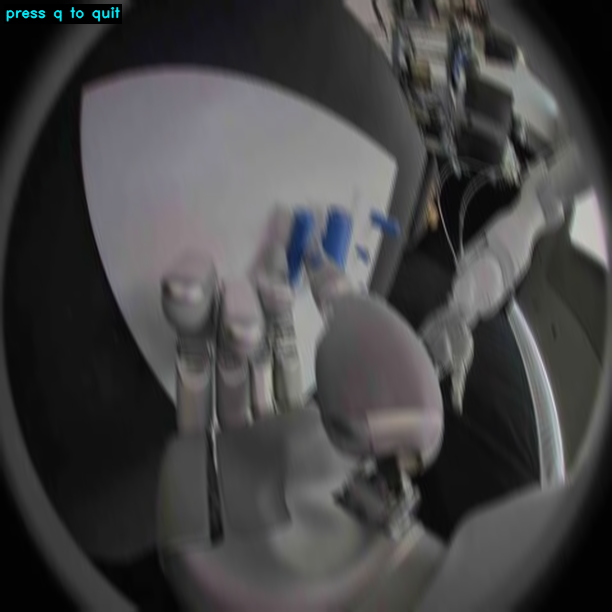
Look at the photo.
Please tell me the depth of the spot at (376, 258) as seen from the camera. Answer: 0.365 m
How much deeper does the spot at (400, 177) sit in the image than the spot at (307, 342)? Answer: 0.054 m
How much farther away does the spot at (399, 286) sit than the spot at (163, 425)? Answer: 1.443 m
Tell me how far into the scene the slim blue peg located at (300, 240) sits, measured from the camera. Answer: 0.122 m
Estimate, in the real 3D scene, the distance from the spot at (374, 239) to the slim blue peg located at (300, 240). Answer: 0.215 m
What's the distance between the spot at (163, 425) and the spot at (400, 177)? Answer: 0.488 m
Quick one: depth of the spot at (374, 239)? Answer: 0.282 m
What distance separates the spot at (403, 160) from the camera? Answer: 0.269 m
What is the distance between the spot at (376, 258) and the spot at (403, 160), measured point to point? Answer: 0.187 m
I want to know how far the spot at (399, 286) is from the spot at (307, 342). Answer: 1.646 m
